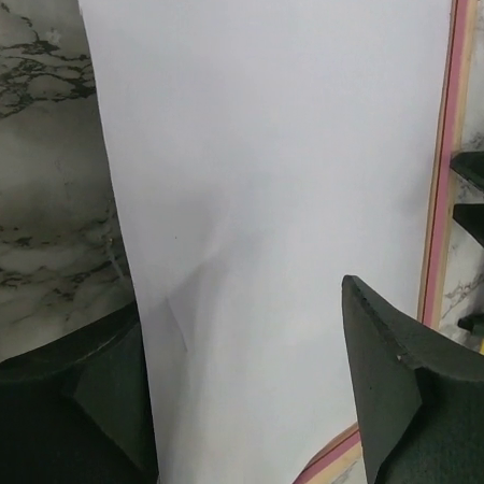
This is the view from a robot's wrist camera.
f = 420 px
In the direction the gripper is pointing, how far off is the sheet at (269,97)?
Something like 10.0 centimetres.
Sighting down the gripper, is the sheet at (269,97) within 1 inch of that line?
yes
